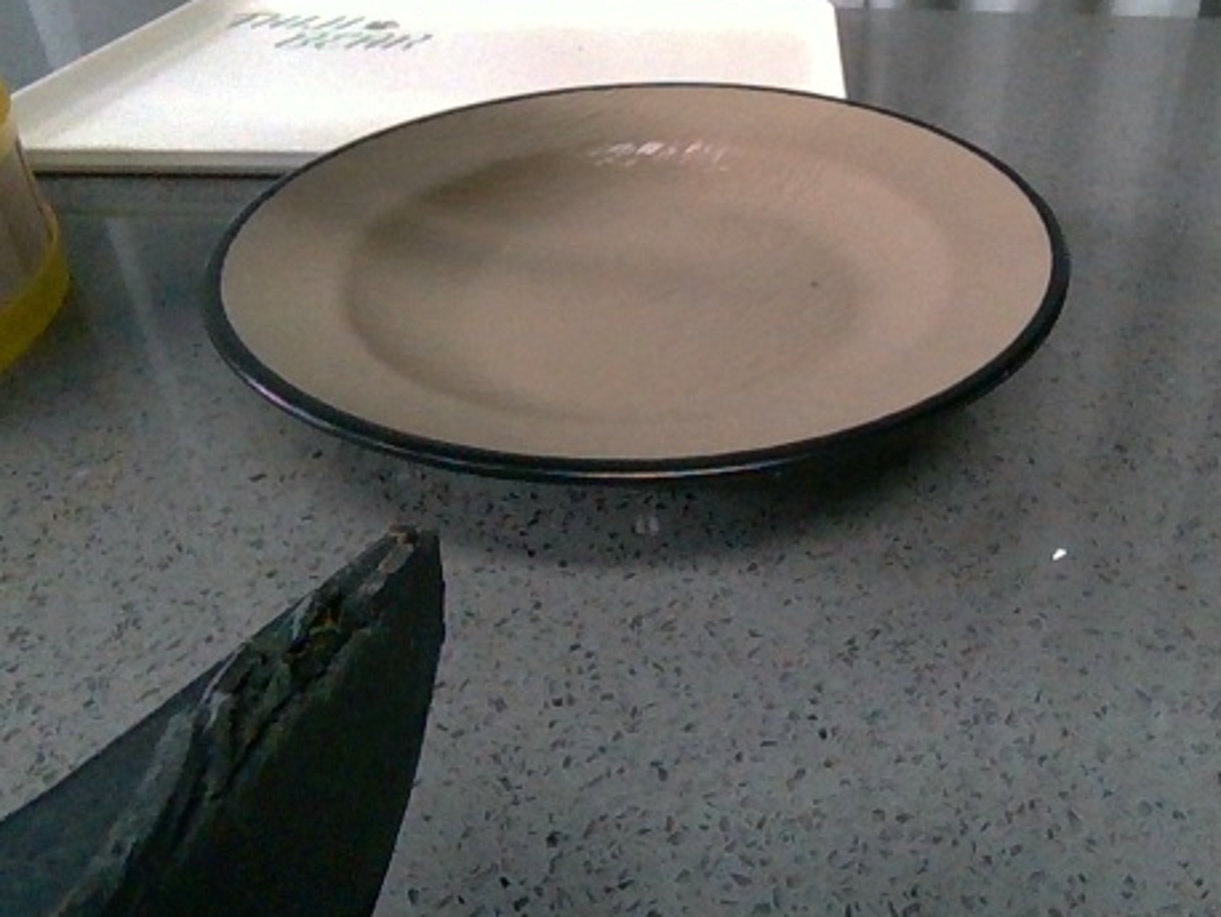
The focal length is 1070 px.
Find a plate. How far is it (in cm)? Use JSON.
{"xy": [665, 281], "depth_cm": 32.5}
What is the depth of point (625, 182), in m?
0.362
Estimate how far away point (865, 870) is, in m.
0.179
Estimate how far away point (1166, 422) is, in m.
0.296
